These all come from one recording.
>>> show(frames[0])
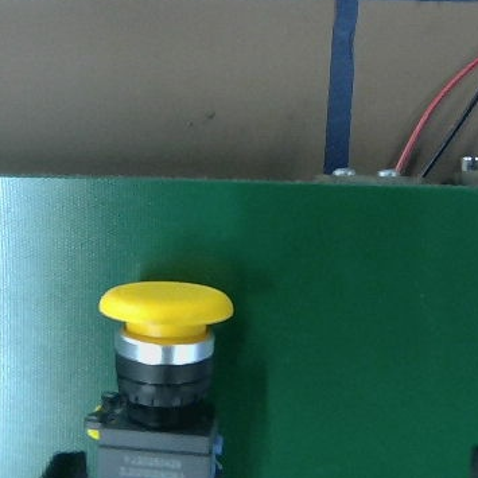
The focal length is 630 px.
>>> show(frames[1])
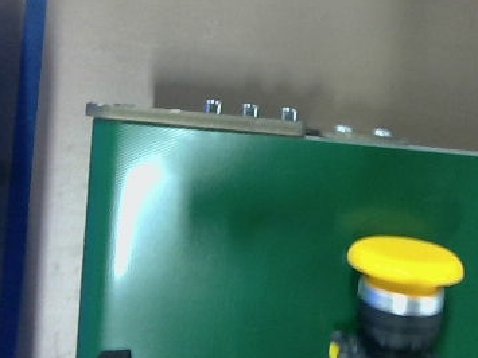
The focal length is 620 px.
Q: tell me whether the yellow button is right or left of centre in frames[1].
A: right
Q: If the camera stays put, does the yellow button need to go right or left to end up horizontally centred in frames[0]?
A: right
